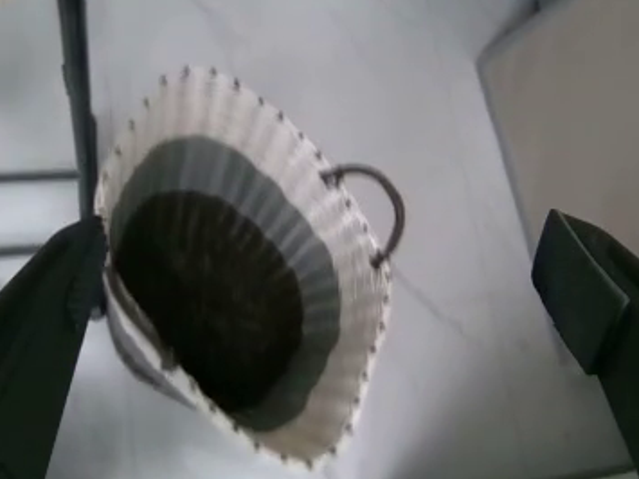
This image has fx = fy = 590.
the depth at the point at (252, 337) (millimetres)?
~1123 millimetres
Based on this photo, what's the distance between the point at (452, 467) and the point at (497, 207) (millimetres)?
~613 millimetres
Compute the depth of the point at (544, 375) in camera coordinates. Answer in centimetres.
~137.7 centimetres
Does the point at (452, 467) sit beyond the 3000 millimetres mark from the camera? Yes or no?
No
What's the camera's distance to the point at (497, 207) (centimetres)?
~144.8 centimetres
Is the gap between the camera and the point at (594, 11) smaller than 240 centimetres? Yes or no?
Yes
